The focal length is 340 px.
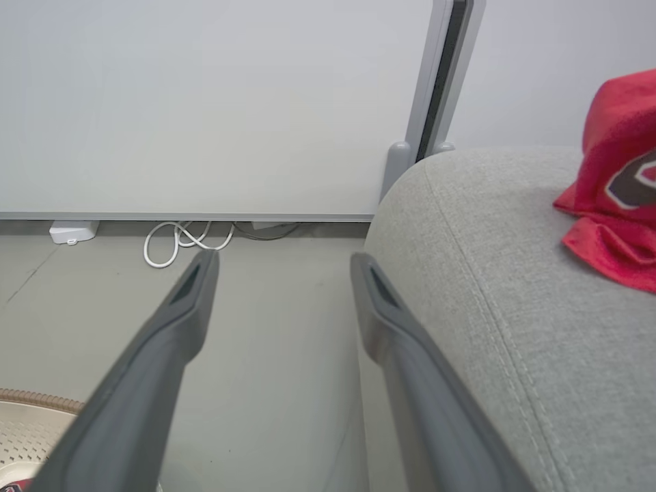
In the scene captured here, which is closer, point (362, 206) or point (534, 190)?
point (534, 190)

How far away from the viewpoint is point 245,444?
0.428 metres

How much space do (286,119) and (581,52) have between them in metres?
0.476

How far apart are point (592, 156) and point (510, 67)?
43.6 cm

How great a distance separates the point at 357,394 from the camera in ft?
1.634

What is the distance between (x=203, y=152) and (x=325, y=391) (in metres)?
0.464

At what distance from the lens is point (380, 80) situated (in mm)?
549

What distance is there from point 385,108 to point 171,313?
57.8 cm

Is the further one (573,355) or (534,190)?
(534,190)

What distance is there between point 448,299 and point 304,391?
0.343 m

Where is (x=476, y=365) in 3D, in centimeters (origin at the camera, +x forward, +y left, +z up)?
(18.6, -7.8, -6.4)

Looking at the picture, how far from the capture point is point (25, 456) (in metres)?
0.346

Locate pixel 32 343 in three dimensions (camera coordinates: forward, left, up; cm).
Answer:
(49.7, 49.7, -16.6)

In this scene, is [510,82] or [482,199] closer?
[482,199]

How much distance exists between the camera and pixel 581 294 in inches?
7.45

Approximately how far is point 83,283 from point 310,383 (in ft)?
1.604

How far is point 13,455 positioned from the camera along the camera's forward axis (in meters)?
0.342

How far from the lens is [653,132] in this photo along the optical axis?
7.04 inches

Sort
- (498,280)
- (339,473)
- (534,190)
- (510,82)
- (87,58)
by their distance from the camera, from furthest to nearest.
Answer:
(510,82) > (87,58) > (339,473) > (534,190) > (498,280)

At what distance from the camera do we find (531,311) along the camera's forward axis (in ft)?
0.622

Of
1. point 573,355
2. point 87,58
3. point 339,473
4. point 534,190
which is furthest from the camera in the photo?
point 87,58

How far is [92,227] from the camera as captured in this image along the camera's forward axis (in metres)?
0.713

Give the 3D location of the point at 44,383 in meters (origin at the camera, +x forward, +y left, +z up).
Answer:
(0.451, 0.430, -0.211)
